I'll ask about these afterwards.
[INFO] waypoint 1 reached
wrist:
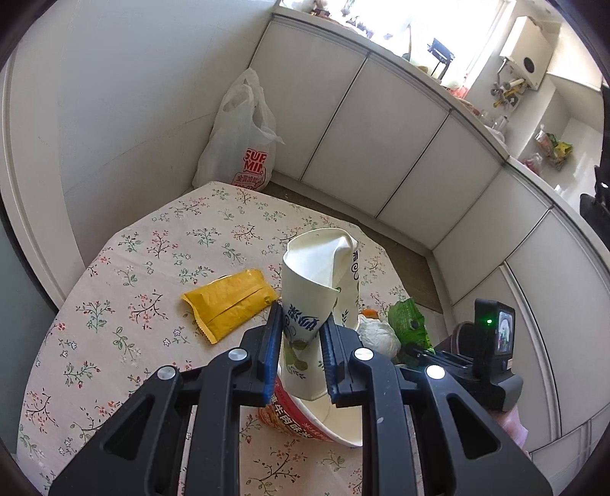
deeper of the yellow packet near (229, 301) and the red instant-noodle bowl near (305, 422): yellow packet
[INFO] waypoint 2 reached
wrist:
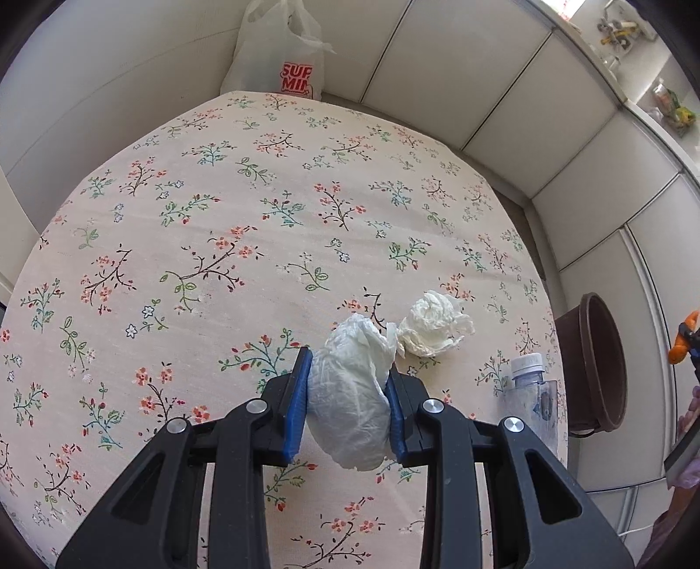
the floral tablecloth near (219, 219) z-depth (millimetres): 198
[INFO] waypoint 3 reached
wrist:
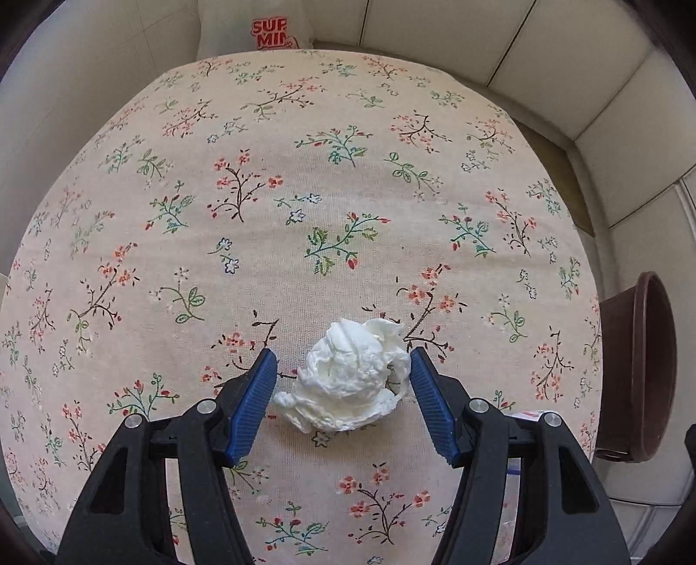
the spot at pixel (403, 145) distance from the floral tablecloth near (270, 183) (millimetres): 106
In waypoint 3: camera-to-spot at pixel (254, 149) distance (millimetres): 168
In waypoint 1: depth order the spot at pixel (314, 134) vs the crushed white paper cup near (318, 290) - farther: spot at pixel (314, 134)
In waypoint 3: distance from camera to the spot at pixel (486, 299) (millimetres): 155
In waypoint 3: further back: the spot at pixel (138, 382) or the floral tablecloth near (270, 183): floral tablecloth near (270, 183)
